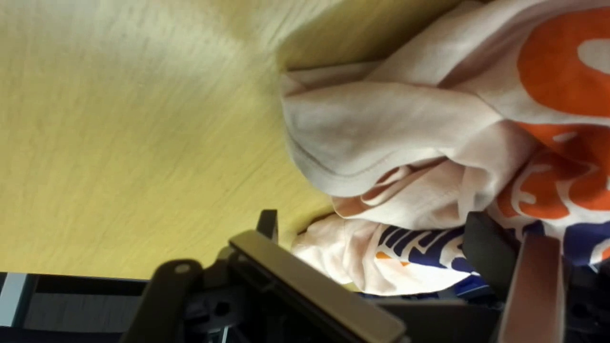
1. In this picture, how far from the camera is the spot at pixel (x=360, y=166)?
About 13.8 centimetres.
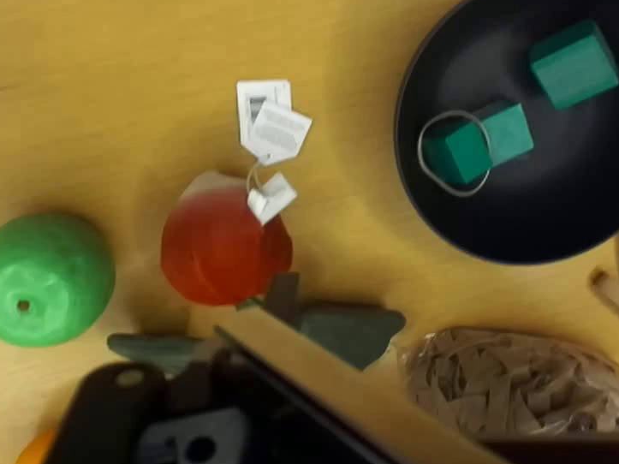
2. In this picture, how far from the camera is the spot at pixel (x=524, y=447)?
About 9.1 centimetres.
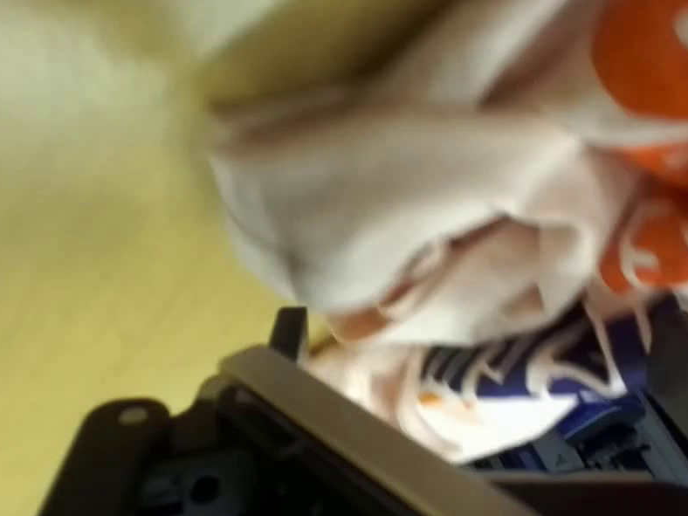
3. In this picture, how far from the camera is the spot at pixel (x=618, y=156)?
About 15.0 centimetres.
